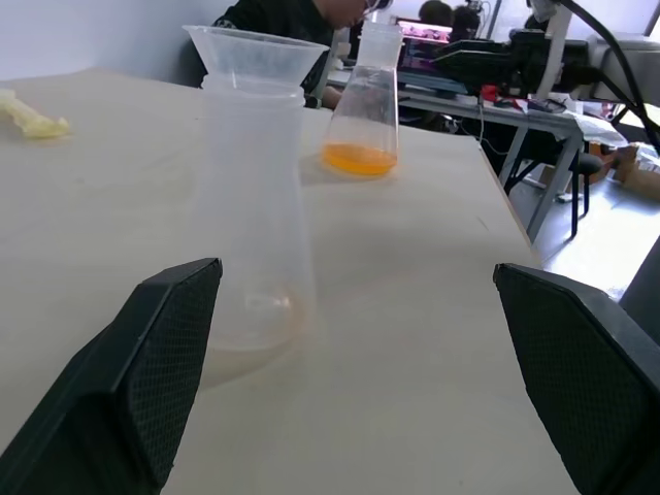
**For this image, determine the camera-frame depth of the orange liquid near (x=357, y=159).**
Around 0.458 m

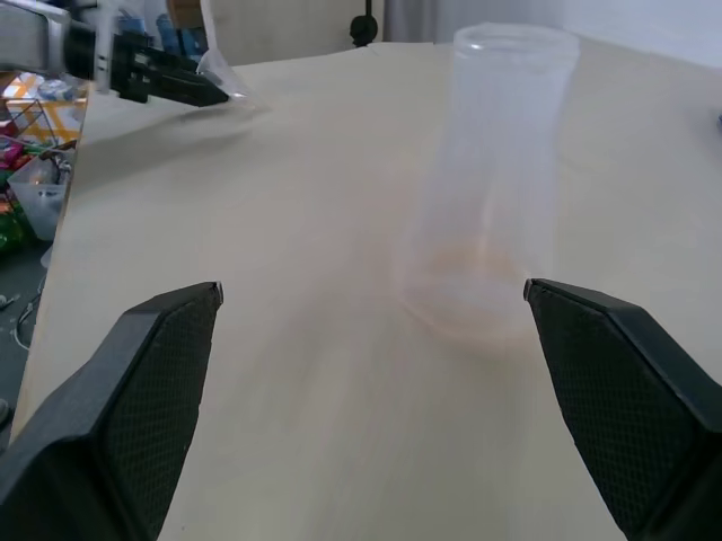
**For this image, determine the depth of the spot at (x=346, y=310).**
Around 0.234 m

